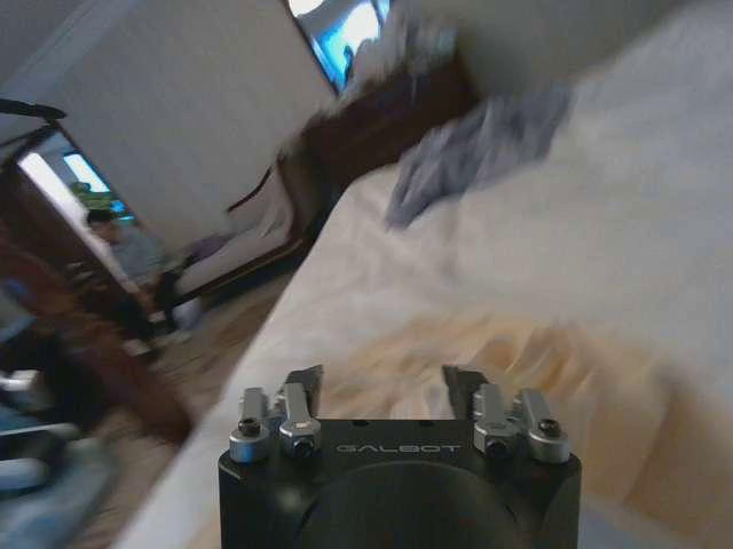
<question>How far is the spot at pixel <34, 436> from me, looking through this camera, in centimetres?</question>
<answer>214 cm</answer>
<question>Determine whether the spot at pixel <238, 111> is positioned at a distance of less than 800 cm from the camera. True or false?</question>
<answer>True</answer>
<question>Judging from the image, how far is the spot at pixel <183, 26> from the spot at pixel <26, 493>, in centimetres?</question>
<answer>321 cm</answer>
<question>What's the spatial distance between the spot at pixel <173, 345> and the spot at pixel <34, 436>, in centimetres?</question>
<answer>154 cm</answer>
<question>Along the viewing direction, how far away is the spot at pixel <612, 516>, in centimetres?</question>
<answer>30 cm</answer>
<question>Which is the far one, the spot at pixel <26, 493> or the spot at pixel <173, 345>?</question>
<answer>The spot at pixel <173, 345></answer>
